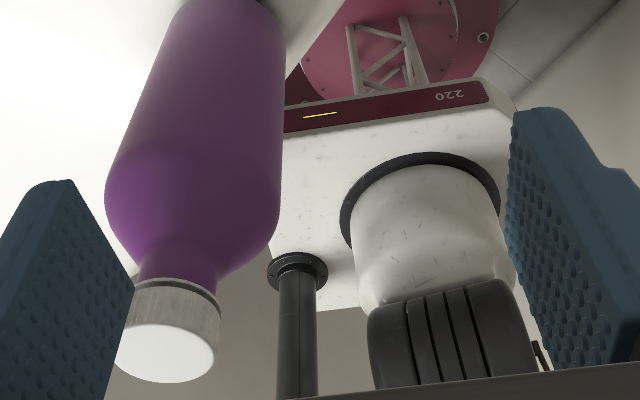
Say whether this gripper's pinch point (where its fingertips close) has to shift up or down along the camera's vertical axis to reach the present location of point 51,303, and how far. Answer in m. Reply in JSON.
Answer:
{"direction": "down", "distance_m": 0.018}

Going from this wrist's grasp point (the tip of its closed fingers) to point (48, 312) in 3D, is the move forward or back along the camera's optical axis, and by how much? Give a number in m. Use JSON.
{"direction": "back", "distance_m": 0.024}

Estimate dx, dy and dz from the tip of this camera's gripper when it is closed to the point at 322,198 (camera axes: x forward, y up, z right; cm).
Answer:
(59.6, 0.4, 0.8)

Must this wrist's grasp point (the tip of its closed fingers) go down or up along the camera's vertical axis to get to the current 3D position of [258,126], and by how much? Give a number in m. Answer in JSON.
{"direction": "up", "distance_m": 0.033}

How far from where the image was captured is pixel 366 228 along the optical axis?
66.8 cm

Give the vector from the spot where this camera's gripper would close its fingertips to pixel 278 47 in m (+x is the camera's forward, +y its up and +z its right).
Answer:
(0.181, 0.087, -0.019)

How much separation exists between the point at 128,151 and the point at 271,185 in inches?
2.21

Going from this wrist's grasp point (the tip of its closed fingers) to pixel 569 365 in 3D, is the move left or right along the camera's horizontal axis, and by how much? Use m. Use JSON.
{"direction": "right", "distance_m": 0.049}

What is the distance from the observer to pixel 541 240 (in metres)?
0.105

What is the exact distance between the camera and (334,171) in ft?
2.292

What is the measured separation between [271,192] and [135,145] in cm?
5.5

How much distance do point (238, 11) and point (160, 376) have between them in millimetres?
197

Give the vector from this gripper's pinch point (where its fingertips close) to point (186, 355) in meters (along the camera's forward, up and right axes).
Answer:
(0.049, -0.048, -0.038)

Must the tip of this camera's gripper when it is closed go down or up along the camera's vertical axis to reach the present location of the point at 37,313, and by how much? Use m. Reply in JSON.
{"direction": "down", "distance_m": 0.019}

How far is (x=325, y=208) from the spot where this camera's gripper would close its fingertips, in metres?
0.608

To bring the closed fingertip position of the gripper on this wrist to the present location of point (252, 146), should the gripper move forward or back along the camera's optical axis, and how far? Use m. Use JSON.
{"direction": "forward", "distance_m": 0.093}

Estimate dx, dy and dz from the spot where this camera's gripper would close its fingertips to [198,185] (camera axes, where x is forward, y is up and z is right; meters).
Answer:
(0.074, 0.008, -0.040)

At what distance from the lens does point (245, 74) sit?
25.9cm

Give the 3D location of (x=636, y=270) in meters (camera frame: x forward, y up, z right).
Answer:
(0.080, -0.010, 0.045)

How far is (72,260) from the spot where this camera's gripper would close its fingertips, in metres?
0.050
